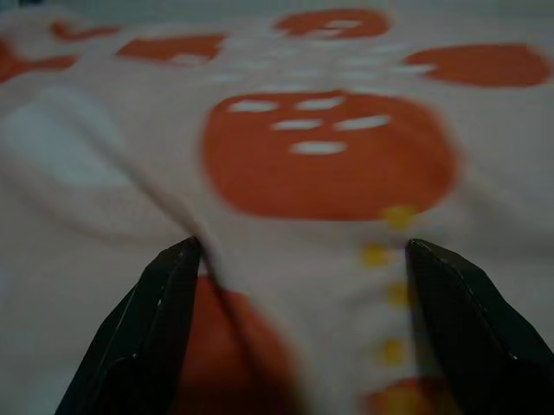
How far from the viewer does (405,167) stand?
4.64 inches

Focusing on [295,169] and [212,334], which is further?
[295,169]

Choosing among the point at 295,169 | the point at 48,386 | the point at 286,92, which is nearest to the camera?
the point at 48,386

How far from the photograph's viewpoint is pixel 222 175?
126 mm

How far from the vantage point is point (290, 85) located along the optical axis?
0.174 metres

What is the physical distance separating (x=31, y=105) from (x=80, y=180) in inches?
1.33

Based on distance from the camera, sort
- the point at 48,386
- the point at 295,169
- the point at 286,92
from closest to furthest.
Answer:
the point at 48,386, the point at 295,169, the point at 286,92

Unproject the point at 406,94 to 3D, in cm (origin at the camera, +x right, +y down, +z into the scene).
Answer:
(5.4, -4.5, 14.7)

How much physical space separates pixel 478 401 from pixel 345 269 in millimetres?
43

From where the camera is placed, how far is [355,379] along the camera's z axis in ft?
0.292

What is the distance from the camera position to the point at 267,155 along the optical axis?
0.413 feet

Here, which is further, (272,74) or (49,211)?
(272,74)

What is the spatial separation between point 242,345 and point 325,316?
0.075 feet

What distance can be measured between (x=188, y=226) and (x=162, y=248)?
0.40 inches

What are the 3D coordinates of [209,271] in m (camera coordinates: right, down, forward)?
(-0.019, 0.019, 0.101)

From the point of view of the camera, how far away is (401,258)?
106 millimetres

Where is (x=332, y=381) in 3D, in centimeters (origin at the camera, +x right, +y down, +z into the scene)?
(1.4, 4.5, 8.8)

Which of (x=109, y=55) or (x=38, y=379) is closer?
(x=38, y=379)

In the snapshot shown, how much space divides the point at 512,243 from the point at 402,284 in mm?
41

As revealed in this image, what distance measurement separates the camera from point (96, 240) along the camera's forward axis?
4.39 inches

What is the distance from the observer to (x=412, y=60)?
0.589 feet

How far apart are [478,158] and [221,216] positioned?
0.308ft

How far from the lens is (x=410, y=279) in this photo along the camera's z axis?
0.368 feet
